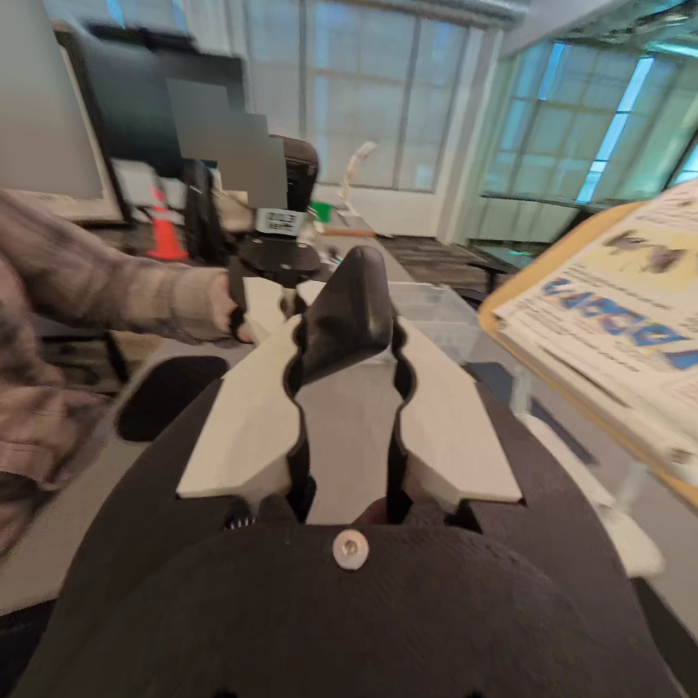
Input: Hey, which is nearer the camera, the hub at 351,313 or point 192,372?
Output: The hub at 351,313.
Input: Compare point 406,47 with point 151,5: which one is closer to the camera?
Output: Point 151,5.
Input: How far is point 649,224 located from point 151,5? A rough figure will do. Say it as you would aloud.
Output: Five thousand six hundred four millimetres.
